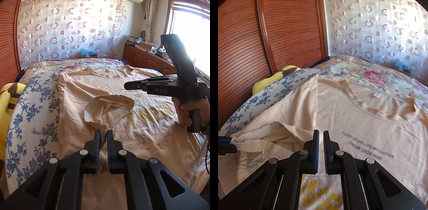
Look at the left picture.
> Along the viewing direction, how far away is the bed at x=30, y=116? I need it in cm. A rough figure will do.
It's roughly 17 cm from the lens.
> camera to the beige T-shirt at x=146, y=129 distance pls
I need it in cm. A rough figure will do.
Approximately 19 cm.
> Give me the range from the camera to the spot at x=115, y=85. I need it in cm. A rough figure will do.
Maybe 31 cm.
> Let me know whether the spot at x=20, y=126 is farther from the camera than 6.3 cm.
Yes.
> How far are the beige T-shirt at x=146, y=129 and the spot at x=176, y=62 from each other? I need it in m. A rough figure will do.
About 0.14 m, straight-line.
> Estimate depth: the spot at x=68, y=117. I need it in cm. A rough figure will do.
Somewhere near 17 cm.
